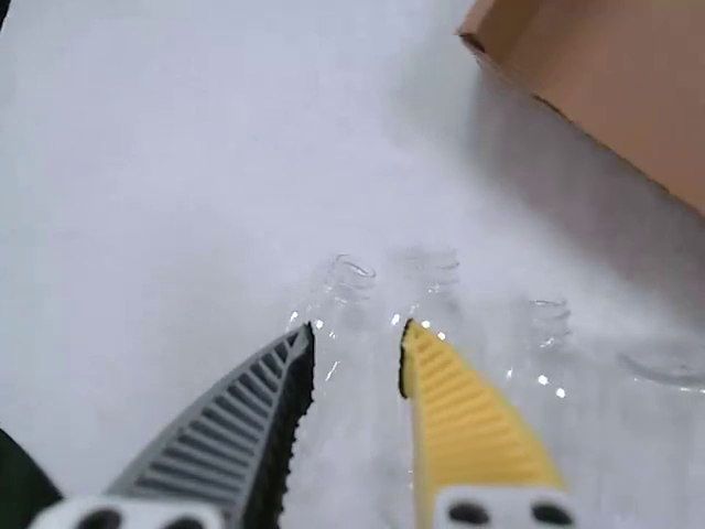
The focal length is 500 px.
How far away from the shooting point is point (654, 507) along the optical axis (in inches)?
7.67

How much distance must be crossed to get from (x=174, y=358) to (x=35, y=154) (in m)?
0.130

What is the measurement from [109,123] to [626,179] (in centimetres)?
23.2

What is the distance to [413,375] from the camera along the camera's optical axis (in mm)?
115

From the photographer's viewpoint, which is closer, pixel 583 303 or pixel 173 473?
pixel 173 473

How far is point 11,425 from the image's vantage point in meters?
0.301

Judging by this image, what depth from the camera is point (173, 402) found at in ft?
0.854

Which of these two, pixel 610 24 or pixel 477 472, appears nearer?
pixel 477 472

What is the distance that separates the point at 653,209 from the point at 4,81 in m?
0.313

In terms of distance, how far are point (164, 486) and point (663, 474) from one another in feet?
0.628

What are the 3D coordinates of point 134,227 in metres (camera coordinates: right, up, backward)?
(-0.111, 0.019, -0.251)

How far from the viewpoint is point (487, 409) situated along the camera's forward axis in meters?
0.098

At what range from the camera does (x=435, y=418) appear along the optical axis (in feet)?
0.325

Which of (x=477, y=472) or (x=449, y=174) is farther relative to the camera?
(x=449, y=174)

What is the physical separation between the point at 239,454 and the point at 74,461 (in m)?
0.259

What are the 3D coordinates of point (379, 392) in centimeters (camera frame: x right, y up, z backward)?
(1.1, -5.7, -22.4)

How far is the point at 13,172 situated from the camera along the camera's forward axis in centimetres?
26.8

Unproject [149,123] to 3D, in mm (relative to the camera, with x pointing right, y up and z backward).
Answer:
(-98, 68, -239)

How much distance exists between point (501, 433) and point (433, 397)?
0.057ft

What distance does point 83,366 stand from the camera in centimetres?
27.5

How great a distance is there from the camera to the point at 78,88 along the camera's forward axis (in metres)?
0.248
